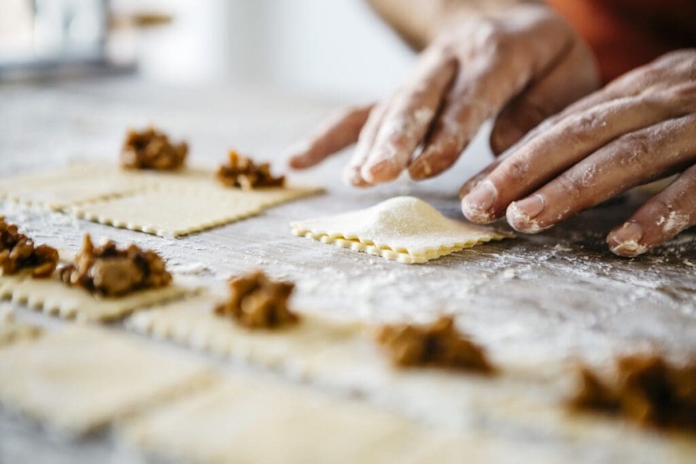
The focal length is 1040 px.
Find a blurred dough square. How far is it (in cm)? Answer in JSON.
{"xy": [245, 340], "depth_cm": 32.4}
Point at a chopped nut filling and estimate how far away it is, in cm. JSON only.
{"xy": [433, 346], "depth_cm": 31.7}
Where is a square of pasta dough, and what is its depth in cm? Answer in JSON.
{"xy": [183, 208], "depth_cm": 46.6}
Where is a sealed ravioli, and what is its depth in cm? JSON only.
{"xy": [397, 230], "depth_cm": 41.7}
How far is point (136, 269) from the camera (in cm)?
35.9
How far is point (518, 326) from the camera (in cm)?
34.1
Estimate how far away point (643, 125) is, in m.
0.430
